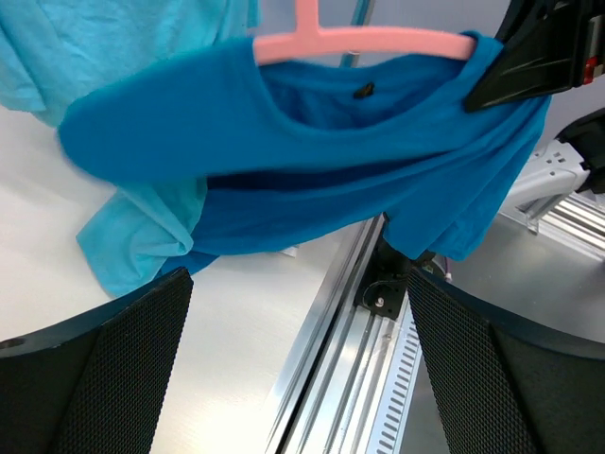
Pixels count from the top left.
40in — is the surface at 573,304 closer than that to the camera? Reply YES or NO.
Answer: YES
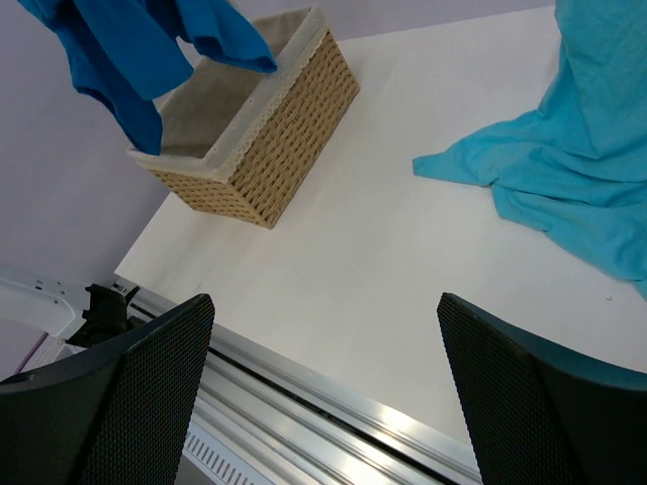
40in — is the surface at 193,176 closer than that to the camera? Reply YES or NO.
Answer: YES
